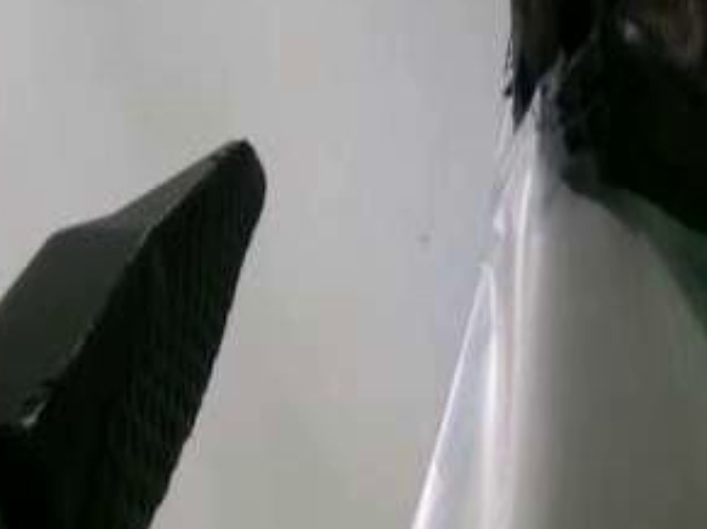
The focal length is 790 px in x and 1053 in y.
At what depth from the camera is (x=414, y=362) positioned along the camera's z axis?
0.279m

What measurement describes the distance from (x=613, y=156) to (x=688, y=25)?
0.086ft

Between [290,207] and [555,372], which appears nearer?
[555,372]

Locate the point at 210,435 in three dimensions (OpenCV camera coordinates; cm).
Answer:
(-7.6, 6.9, 46.7)

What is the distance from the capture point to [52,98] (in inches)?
18.50

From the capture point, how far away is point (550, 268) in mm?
145

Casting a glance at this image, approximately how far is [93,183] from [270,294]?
170 mm

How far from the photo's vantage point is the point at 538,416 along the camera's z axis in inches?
6.23

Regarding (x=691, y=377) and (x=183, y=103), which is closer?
(x=691, y=377)

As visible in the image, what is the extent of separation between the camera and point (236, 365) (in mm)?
403

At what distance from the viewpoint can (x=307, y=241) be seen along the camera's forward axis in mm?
307

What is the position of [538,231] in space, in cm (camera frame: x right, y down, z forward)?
(3.4, -0.4, 14.3)

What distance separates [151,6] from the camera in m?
0.339

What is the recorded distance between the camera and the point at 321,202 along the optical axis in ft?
0.946

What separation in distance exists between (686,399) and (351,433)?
0.186 m

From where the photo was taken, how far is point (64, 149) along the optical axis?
19.14 inches

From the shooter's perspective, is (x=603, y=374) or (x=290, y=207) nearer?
(x=603, y=374)

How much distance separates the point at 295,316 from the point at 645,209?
211 millimetres

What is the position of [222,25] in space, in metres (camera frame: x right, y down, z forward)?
(-0.047, -0.066, 0.300)

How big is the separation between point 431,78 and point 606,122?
0.315ft

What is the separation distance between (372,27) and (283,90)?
0.193 feet
